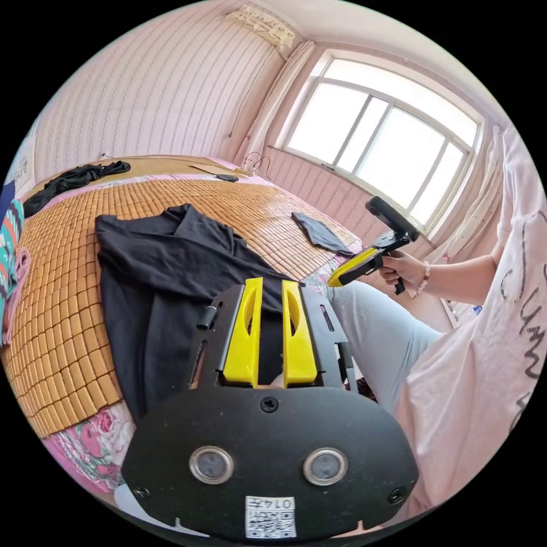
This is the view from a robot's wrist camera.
Could you estimate how far the point at (133, 261) is from the camera (m)? Number only.

0.272

Depth estimate for the point at (240, 377), please. Answer in m. Number only.

0.060

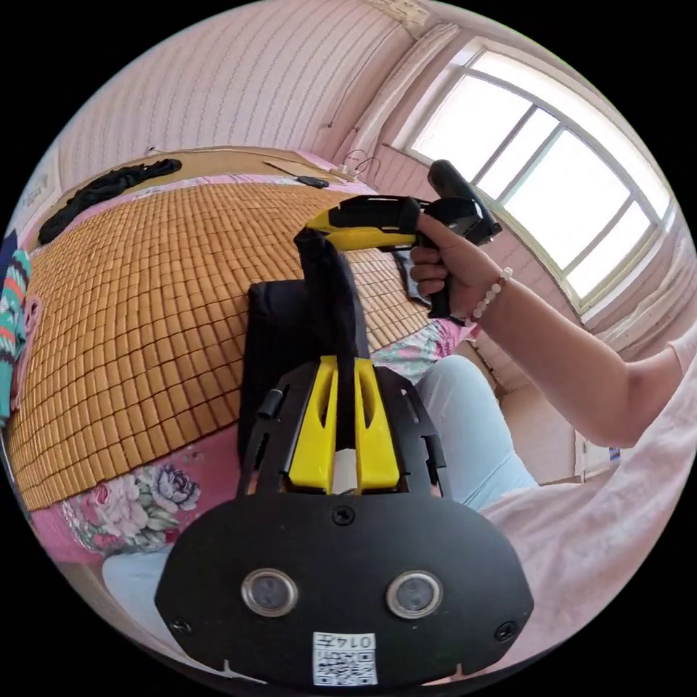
Could you estimate how far the point at (508, 233) is from the camera (m)? Number only.

1.218

Depth estimate for the point at (302, 464), please. Answer in m. Number only.

0.064

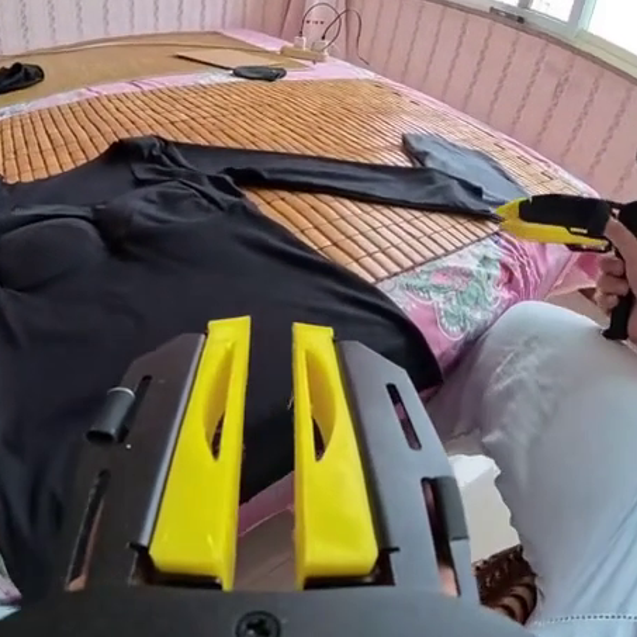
Could you estimate how far the point at (144, 255) is from the camera (m)? Number only.

0.474

Depth estimate for the point at (118, 108), please. Answer in m. Number only.

0.864

